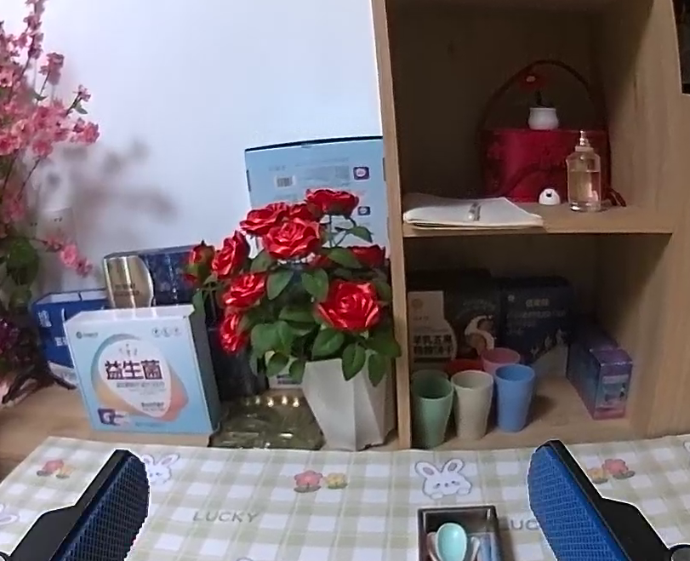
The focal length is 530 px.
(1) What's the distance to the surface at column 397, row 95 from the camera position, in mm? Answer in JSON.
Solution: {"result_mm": 983}
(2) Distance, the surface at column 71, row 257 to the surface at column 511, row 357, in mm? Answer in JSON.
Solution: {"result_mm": 937}
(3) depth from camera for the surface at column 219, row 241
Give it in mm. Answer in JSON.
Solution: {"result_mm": 1141}
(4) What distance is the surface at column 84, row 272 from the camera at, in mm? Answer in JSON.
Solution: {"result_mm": 1047}
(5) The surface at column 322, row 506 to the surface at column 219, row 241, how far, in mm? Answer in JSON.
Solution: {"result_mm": 658}
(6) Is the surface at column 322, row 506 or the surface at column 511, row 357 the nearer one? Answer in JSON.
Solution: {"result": "surface at column 322, row 506"}
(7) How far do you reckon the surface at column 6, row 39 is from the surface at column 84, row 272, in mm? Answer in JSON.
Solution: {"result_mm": 676}
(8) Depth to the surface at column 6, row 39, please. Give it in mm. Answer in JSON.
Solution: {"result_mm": 1038}
